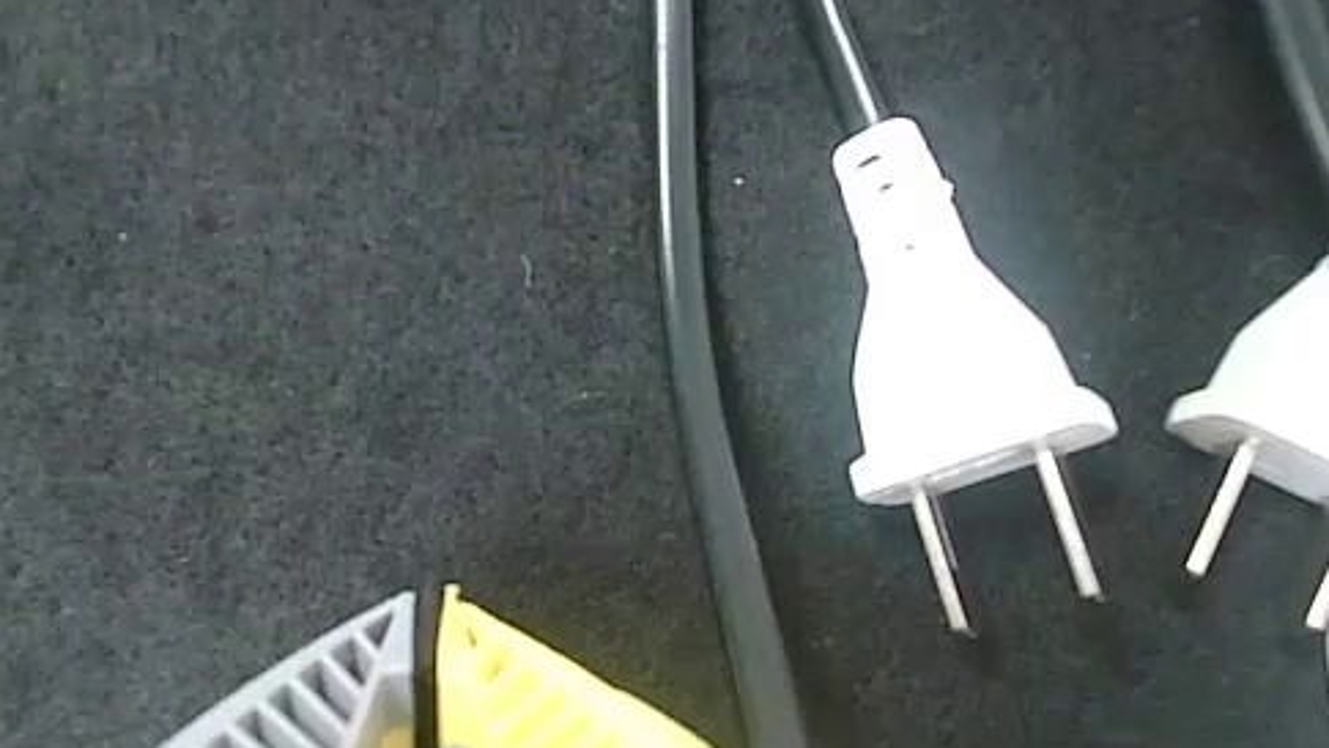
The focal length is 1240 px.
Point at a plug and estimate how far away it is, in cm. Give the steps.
Location: (968, 395)
Edge pixels: (864, 443), (1043, 321)
Apparent span = sqrt((1043 - 864)^2 + (443 - 321)^2) = 217 px
Real span ≈ 2.1 cm
Distance from the camera = focal length * real span / apparent span = 1240 * 2.1 / 217 = 12.0 cm
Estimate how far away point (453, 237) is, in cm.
14.1
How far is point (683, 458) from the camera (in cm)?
13.8
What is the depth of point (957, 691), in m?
0.134
